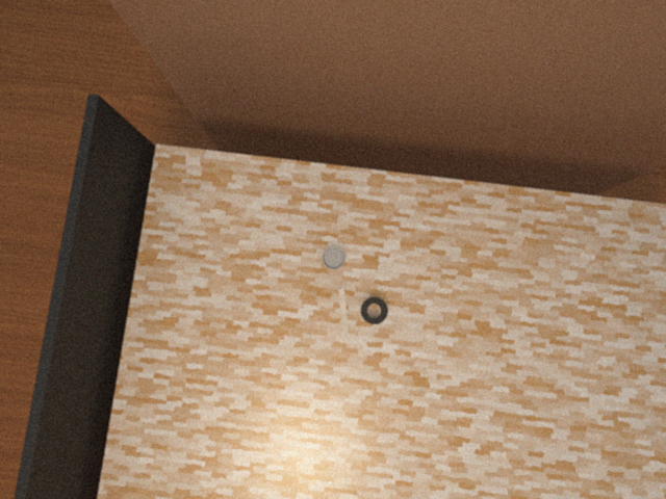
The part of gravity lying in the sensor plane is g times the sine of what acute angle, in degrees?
~7°
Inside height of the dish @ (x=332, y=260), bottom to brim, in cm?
~0.8 cm
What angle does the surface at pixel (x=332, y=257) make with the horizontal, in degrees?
~1°
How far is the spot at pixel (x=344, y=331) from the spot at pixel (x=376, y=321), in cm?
~7.3 cm
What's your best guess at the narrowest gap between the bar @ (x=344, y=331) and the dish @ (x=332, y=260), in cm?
~4.5 cm
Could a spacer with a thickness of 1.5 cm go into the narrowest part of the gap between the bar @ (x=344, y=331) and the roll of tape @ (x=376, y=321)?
Yep
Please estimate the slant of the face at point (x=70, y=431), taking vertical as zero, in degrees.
~0°
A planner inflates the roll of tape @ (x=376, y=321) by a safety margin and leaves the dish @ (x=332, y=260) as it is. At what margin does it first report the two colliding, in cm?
~9.4 cm
